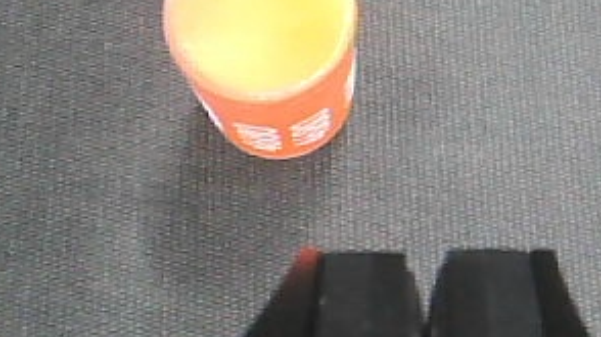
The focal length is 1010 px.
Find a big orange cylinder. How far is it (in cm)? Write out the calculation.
Location: (260, 9)
Endpoints: (166, 40), (354, 40)
Size in pixels = 354 − 166 = 188 px
Physical size ≈ 4.4 cm
Depth = focal length × physical size ÷ size in pixels = 1010 × 4.4 ÷ 188 = 23.6 cm
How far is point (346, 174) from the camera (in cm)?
30.6
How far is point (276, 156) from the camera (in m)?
0.300
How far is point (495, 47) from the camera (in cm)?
32.0
